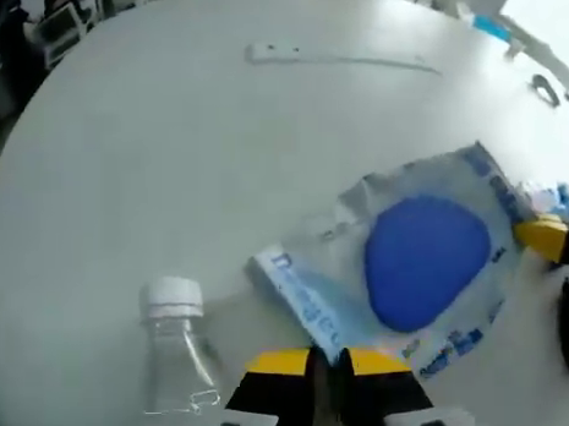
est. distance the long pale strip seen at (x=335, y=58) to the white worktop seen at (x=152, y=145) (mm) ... 238
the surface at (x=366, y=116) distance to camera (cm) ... 22.6
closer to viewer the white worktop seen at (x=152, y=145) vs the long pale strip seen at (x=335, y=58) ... white worktop
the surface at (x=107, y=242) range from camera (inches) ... 6.1
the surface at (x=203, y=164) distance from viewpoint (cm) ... 18.9
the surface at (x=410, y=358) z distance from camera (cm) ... 12.2
